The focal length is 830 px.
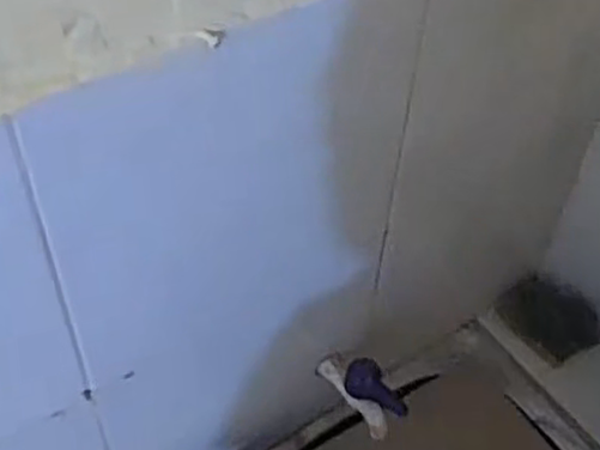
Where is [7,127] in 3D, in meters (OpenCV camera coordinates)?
(-0.152, -0.051, 0.436)

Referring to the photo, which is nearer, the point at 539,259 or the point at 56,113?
the point at 56,113

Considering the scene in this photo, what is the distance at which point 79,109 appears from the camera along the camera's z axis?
1.504ft

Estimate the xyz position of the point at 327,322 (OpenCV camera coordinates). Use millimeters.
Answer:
(28, 97, 828)

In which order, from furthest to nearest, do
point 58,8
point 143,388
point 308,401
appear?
point 308,401, point 143,388, point 58,8

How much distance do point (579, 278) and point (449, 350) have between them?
0.177 m

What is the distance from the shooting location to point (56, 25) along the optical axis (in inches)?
16.74

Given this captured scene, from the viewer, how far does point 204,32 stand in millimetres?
468

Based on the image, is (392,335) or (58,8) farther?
(392,335)

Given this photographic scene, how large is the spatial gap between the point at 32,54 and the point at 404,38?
0.268 m

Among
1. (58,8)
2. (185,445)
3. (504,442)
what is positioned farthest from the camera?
(504,442)

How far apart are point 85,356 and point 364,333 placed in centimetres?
34.1

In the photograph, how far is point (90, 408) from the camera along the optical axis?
67.5cm

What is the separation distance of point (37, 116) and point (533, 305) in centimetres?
72.3

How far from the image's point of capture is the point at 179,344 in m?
0.713

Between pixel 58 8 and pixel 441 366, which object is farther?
pixel 441 366

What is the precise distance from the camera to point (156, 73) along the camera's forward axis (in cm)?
47.8

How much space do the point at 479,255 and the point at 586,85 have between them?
8.83 inches

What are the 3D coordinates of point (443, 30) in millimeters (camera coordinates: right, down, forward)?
(107, -145, 611)

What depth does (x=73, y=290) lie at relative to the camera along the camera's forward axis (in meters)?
0.552

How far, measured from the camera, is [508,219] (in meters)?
0.931

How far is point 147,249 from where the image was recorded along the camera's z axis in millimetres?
576

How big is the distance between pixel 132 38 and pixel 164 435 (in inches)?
17.03
